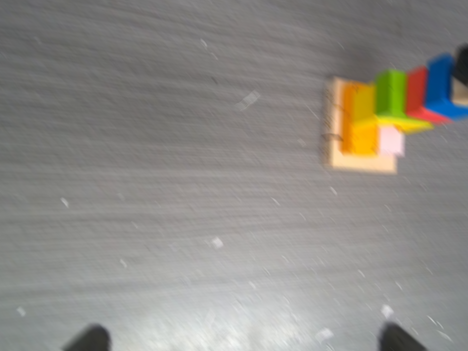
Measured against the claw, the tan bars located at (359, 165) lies right.
